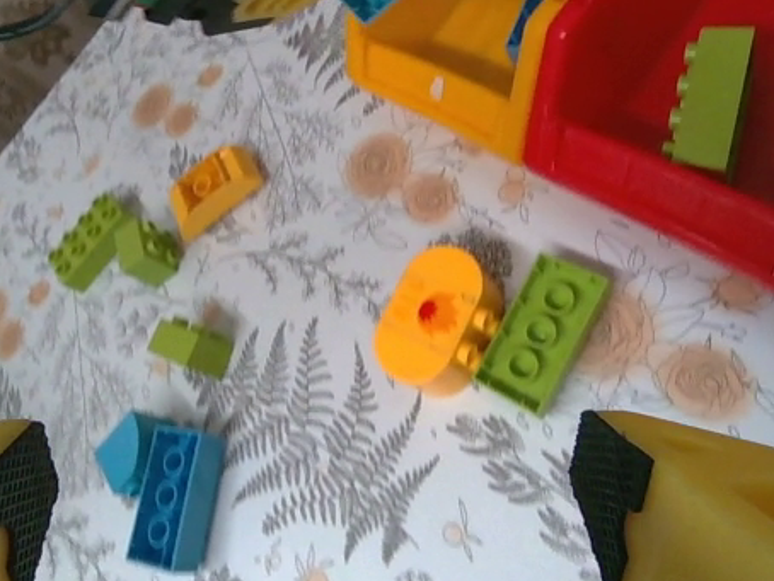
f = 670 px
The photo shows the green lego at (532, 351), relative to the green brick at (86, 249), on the right.
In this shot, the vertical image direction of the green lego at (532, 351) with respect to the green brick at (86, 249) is down.
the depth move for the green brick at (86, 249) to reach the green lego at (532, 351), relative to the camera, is closer
